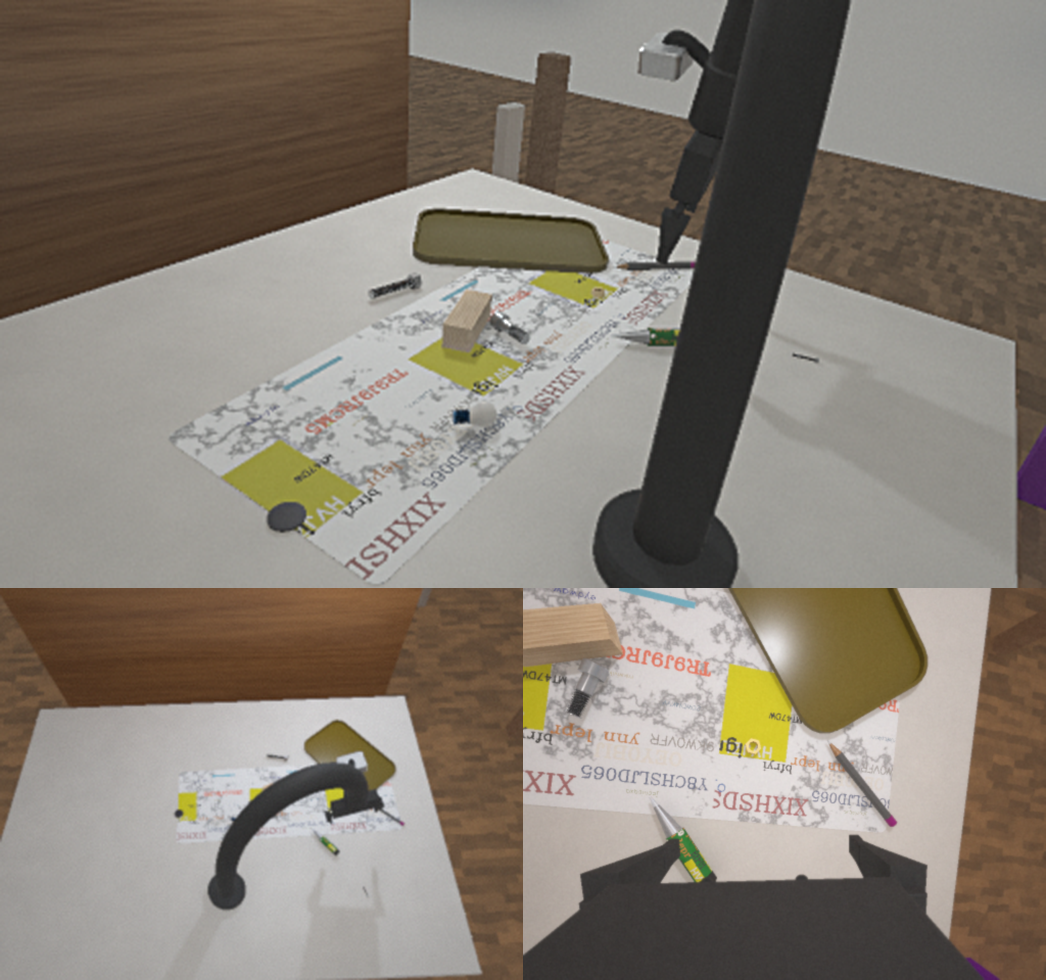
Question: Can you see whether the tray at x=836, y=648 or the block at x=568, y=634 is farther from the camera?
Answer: tray

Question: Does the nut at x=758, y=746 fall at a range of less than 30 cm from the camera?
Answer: Yes

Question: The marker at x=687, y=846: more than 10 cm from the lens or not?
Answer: Yes

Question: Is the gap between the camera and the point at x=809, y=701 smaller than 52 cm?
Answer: Yes

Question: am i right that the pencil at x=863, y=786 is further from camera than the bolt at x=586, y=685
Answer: Yes

